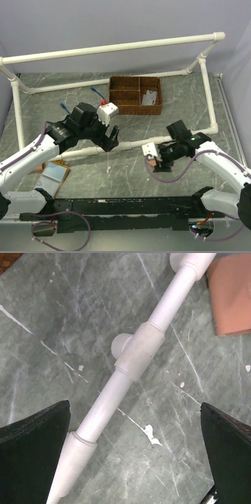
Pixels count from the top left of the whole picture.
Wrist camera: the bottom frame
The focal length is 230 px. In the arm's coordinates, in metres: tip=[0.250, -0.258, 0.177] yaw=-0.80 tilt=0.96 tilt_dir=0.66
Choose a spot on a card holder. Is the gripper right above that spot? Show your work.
Card holder: at (236, 297)
Spot straight below the gripper: (123, 401)
Gap right in the picture ≈ 0.154 m
Gap up in the picture ≈ 0.142 m
Picture right, in the arm's axes = (cos(yaw), sin(yaw)) = (cos(-0.80), sin(-0.80)) = (0.697, -0.717)
Picture up, in the arm's axes = (-sin(yaw), cos(yaw)) = (0.717, 0.697)
Move = gap right × picture right + gap up × picture up = 0.154 × (0.697, -0.717) + 0.142 × (0.717, 0.697) = (0.209, -0.011) m
Goal = tip + move = (0.250, -0.258) + (0.209, -0.011) = (0.459, -0.269) m
Length of the move = √(0.209² + (-0.011)²) = 0.209 m
Lined up (within 0.02 m)? 0.209 ≥ 0.02, so no
